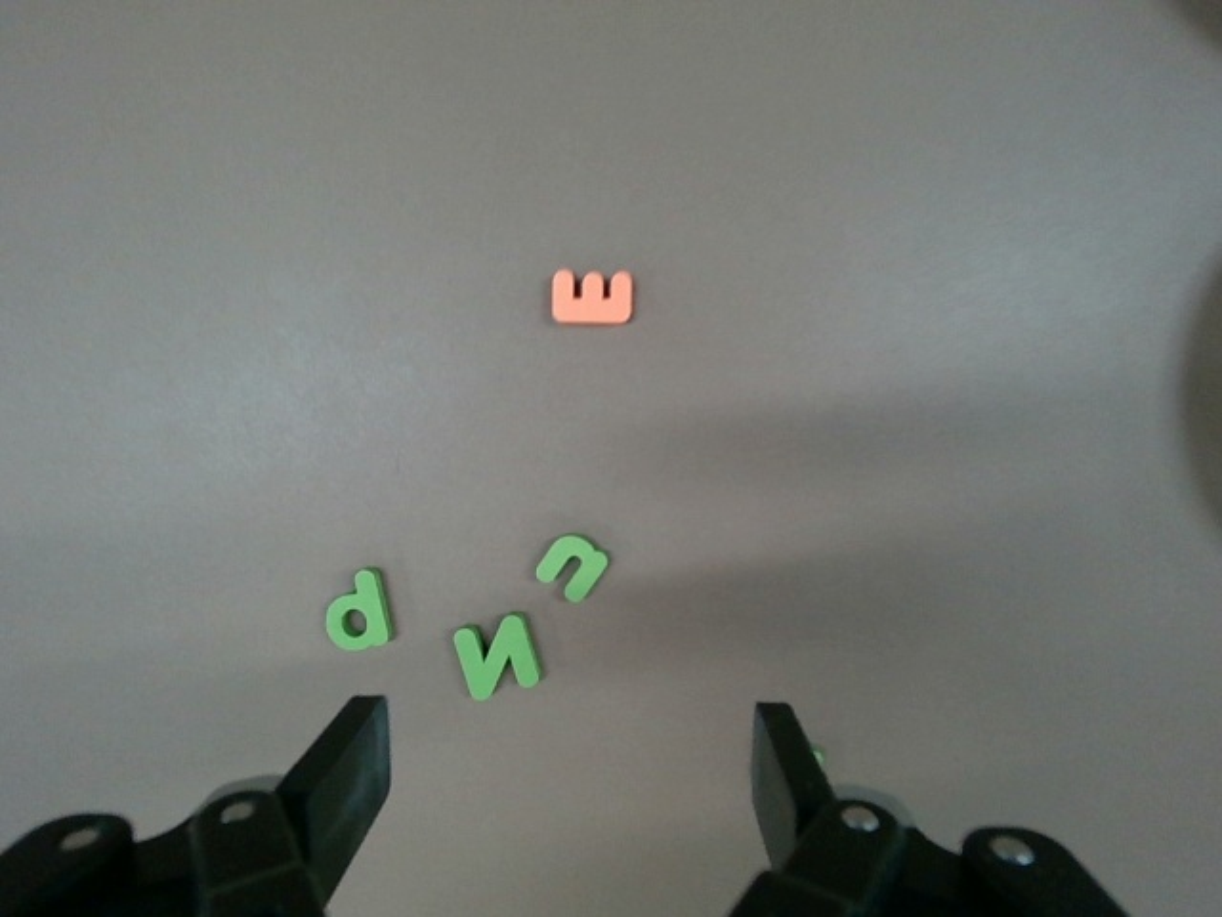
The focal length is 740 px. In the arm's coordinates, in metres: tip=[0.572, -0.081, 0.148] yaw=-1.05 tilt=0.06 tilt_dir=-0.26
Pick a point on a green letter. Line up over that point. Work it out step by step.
Green letter: at (510, 644)
Going straight down, the gripper lands at: (577, 601)
Gap right in the image ≈ -0.028 m
Gap up in the image ≈ -0.017 m
Image right, in the arm's axes = (cos(yaw), sin(yaw)) = (cos(-1.05), sin(-1.05)) = (0.498, -0.867)
Image up, in the arm's axes = (-sin(yaw), cos(yaw)) = (0.867, 0.498)
Move = gap right * image right + gap up * image up = -0.028 * (0.498, -0.867) + (-0.017) * (0.867, 0.498) = (-0.029, 0.016) m
Goal = tip + move = (0.572, -0.081) + (-0.029, 0.016) = (0.543, -0.065) m
Distance to move = sqrt((-0.029)^2 + 0.016^2) = 0.033 m
Lined up before the move (within 0.02 m)? 0.033 >= 0.02, so no
